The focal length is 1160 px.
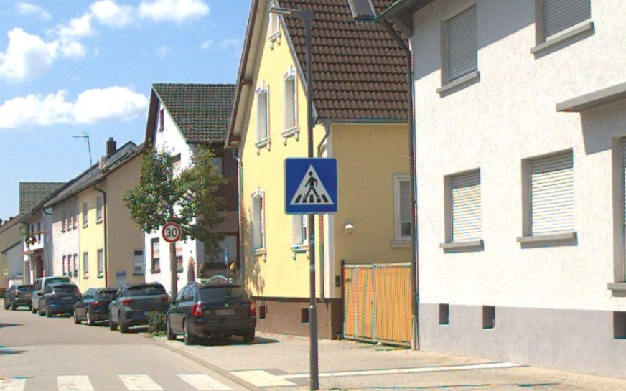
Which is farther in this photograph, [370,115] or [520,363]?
[370,115]

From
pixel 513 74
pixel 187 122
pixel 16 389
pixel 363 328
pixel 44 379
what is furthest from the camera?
pixel 187 122

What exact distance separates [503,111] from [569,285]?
11.9ft

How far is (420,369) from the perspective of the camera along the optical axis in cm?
1903

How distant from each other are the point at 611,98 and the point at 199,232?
2098 cm

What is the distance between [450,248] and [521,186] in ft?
10.9

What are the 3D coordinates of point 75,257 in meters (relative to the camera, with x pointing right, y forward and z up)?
(-14.36, 69.82, -3.55)

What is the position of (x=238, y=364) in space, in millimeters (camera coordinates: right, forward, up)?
(-1397, 21559, -3010)

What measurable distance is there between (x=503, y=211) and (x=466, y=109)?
237 centimetres

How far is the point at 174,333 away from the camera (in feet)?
102

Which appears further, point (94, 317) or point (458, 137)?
point (94, 317)

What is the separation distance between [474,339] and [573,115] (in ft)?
16.9

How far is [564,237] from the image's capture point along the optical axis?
17.8 m

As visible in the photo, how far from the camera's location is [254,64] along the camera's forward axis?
34.3m

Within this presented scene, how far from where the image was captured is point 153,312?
1473 inches

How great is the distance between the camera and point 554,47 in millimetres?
18210

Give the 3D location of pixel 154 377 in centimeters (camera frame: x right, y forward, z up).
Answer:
(-260, 1887, -286)

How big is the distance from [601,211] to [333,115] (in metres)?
12.3

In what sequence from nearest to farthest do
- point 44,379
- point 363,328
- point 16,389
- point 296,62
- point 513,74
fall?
point 16,389 < point 44,379 < point 513,74 < point 363,328 < point 296,62

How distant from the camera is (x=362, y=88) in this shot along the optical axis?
2936cm

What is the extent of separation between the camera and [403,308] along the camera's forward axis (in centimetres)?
2502

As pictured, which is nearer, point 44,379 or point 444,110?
point 44,379

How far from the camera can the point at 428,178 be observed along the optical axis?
77.2 feet
